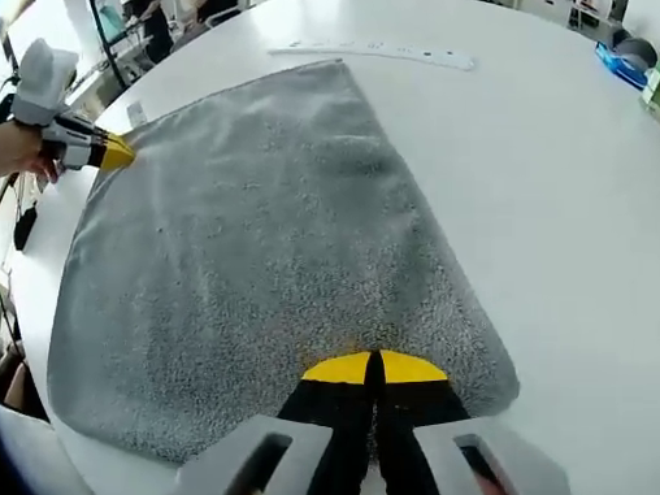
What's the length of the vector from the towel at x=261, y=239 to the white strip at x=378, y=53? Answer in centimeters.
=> 27.6 cm
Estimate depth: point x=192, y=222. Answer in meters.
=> 0.177 m
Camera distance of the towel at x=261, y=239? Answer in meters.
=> 0.158 m
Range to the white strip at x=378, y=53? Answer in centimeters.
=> 27.3 cm
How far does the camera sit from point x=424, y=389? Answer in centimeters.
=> 7.7 cm
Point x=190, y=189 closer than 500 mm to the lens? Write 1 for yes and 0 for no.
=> 1
